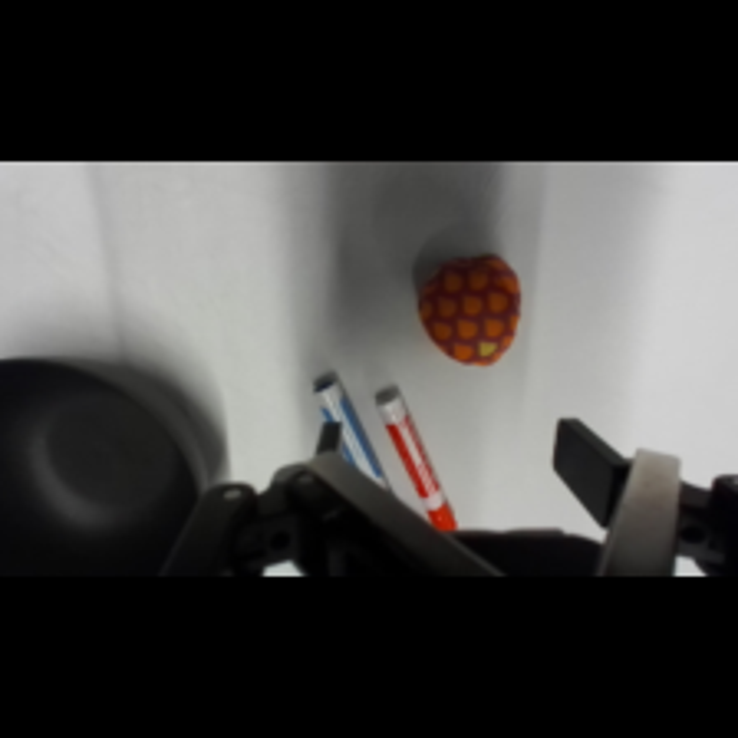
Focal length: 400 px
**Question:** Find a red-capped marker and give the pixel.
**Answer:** 413,462

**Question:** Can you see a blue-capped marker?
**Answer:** Yep.

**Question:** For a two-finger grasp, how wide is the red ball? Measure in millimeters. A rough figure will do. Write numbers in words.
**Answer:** Fifty-three millimetres.

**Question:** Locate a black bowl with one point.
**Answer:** 90,469

